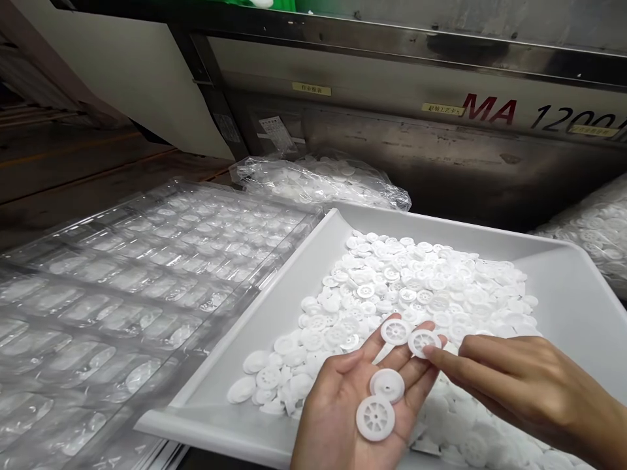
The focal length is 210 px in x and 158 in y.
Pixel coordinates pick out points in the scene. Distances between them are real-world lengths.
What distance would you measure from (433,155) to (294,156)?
1.047 ft

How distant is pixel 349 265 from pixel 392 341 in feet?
0.680

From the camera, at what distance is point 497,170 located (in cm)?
36.5

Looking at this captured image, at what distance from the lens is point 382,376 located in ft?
0.525

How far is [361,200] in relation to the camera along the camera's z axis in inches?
15.84

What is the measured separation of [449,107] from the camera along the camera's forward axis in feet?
1.055

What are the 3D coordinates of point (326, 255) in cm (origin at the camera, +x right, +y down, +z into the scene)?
(2.5, 4.8, 38.4)

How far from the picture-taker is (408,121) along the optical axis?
374 mm

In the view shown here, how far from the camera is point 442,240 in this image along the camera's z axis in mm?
378

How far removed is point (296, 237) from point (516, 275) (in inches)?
16.73

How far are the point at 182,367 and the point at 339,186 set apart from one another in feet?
1.242

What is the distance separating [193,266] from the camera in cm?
37.9

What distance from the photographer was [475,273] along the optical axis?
0.307m

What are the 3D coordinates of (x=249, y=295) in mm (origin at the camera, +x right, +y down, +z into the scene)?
(-81, 108, 323)

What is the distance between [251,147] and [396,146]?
1.163ft

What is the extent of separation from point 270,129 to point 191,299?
18.13 inches

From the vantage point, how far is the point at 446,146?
1.230 ft

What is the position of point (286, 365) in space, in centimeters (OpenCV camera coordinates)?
(-3.0, 20.6, 27.2)
